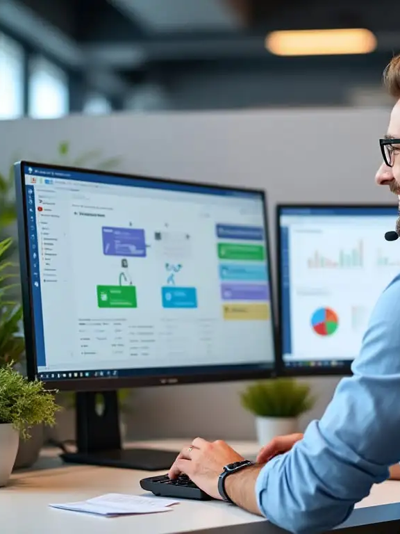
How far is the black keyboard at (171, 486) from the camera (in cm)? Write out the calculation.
Edges: (140, 486), (205, 493)
Actual size ≈ 9.4 cm
Size in pixels = √((205 - 140)² + (493 - 486)²) = 65 px
Focal length ≈ 850 px
Distance from the camera = focal length · actual size / size in pixels = 850 · 9.4 / 65 = 122.9 cm
